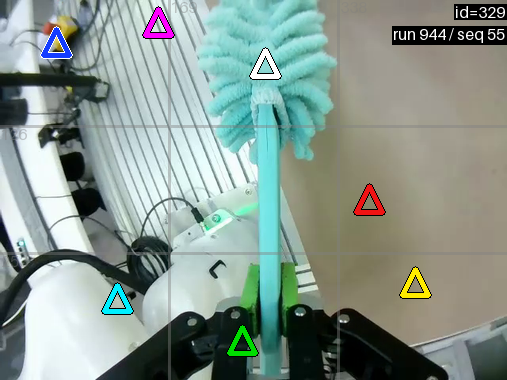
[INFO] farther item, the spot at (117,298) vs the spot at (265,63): The spot at (117,298).
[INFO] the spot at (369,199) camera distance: 31.9 cm.
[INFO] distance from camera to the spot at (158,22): 50.8 cm.
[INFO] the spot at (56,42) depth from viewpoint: 55.7 cm.
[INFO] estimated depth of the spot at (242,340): 8.8 cm.
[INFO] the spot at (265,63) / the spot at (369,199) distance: 25.1 cm.
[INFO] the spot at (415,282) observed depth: 31.8 cm.
